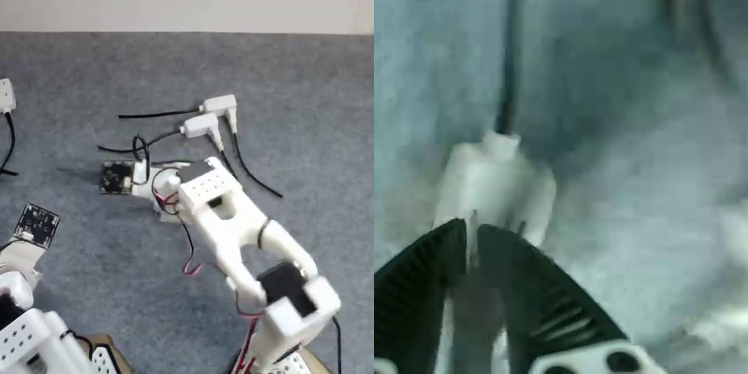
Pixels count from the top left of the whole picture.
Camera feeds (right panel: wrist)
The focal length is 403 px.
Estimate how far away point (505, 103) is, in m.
0.103
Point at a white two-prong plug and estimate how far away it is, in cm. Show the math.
Location: (495, 180)
Endpoints: (442, 174), (555, 196)
Span in the image = sqrt((555 - 442)^2 + (196 - 174)^2) = 115 px
Real span: about 3.2 cm
Distance = focal length * real span / span in the image = 403 * 3.2 / 115 = 11.2 cm
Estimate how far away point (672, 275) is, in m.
0.127
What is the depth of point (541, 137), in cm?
10.7
